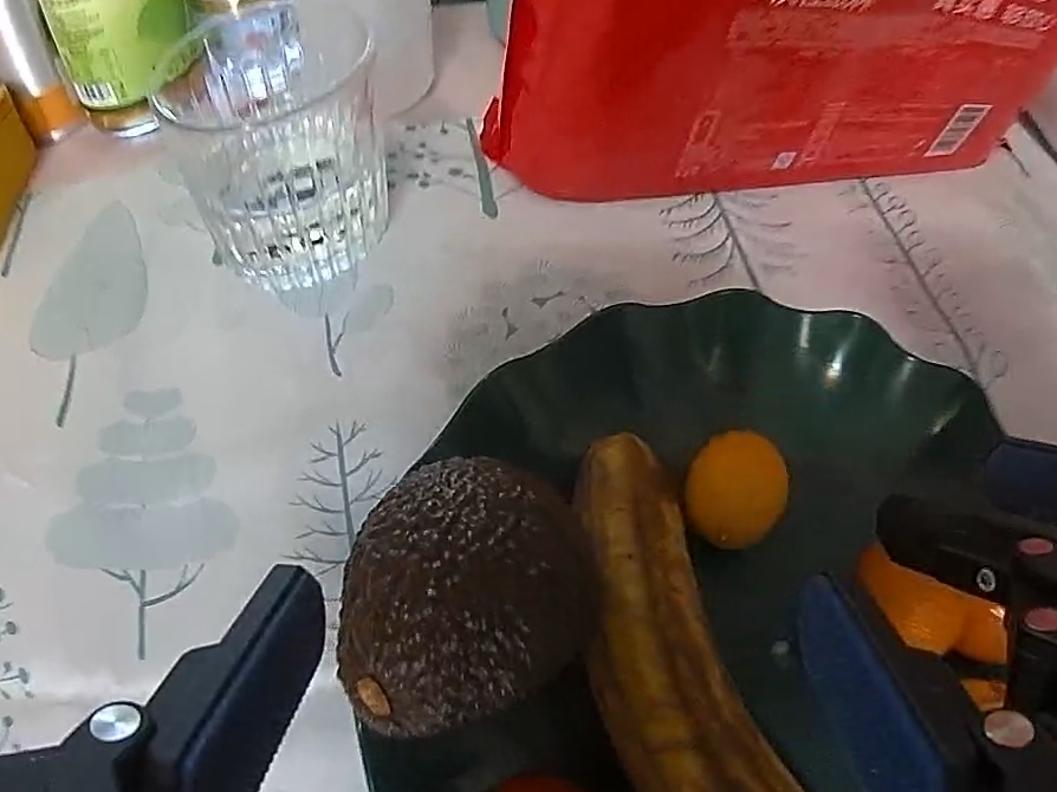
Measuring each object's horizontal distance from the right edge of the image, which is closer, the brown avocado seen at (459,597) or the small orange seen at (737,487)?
the small orange

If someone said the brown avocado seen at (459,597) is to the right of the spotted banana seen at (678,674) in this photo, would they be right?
no

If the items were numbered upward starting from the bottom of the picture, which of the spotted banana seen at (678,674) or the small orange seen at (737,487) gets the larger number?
the small orange

